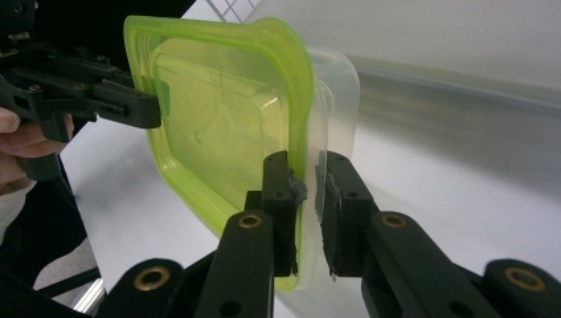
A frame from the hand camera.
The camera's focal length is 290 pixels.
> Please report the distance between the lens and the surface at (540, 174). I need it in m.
0.139 meters
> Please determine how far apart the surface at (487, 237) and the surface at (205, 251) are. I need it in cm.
17.9 centimeters
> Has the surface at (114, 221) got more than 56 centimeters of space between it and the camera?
nope
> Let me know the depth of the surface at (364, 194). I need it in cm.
7.6 centimeters
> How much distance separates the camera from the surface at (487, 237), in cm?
13.7 centimeters
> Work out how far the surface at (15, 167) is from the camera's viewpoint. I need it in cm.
23.7 centimeters
